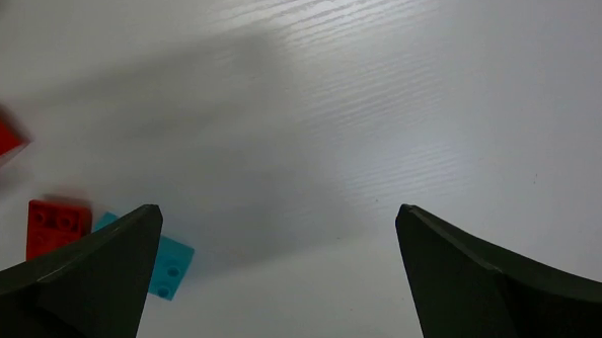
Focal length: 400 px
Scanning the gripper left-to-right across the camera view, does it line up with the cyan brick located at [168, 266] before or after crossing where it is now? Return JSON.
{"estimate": "before"}
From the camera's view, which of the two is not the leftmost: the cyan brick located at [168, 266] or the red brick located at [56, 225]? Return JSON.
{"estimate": "the cyan brick"}
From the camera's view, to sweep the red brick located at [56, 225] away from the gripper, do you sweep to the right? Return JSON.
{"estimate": "no"}
